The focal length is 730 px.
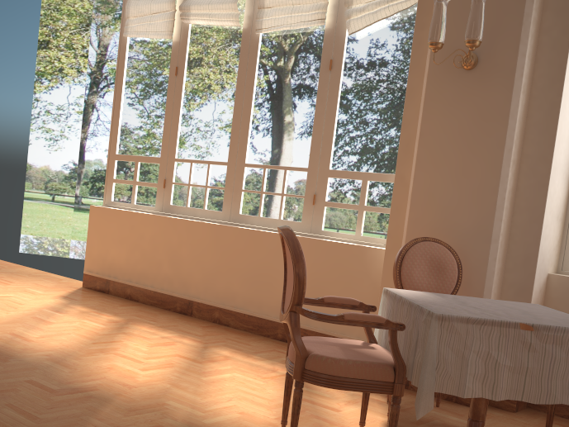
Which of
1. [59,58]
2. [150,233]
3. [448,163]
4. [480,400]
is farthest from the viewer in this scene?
[59,58]

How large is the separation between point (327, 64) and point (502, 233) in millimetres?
2043

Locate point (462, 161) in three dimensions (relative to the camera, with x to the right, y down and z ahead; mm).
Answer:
(1018, -295, 4297)

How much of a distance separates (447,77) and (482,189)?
70 centimetres

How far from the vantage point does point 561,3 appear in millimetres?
4169

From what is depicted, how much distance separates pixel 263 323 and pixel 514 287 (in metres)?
2.05

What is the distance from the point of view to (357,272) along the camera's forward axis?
5.08 metres

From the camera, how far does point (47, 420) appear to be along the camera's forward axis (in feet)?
9.81

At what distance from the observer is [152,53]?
6792 mm

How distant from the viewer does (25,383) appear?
349cm

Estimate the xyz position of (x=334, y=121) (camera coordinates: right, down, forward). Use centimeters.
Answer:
(37, -67, 547)

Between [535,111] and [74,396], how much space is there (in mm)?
2907

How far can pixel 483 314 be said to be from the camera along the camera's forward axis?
293 centimetres

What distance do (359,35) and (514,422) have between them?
289 centimetres

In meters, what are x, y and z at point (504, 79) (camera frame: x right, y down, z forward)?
(1.21, -0.74, 4.18)

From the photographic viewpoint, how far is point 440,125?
14.4 ft

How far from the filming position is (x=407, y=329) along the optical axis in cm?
305

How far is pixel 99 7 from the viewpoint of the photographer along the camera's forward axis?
1273 cm

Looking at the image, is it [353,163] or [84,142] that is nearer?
[353,163]

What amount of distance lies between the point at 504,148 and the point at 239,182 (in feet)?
8.03

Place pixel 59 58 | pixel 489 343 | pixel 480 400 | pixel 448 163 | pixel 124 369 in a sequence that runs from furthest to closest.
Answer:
pixel 59 58 → pixel 448 163 → pixel 124 369 → pixel 480 400 → pixel 489 343

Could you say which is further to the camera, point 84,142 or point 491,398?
point 84,142

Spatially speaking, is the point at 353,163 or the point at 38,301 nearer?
the point at 353,163
